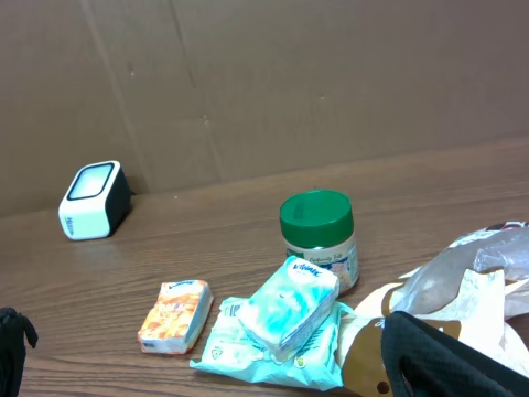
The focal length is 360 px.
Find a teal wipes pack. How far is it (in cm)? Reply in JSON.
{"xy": [238, 358], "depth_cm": 28.0}
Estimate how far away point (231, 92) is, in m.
0.584
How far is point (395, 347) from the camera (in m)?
0.088
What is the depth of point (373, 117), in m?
0.556
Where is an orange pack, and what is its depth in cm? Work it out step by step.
Pixel: (176, 318)
Edges: (159, 352), (194, 280)
Apparent size = sqrt((194 - 159)^2 + (352 - 280)^2) = 80 px
Real size: about 7.6 cm
Distance = focal length * real size / apparent size = 360 * 7.6 / 80 = 34.2 cm
